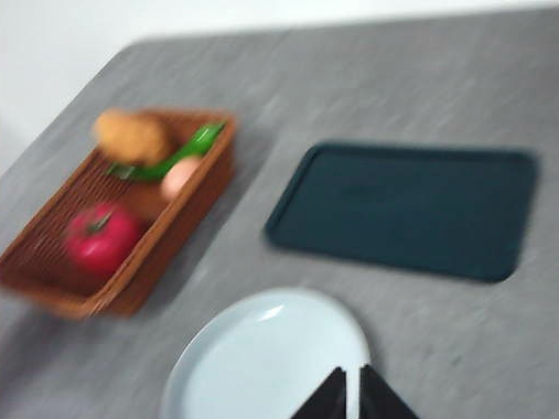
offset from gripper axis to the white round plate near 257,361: 3.3 in left / 6.9 in down.
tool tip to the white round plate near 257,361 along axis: 11.2 in.
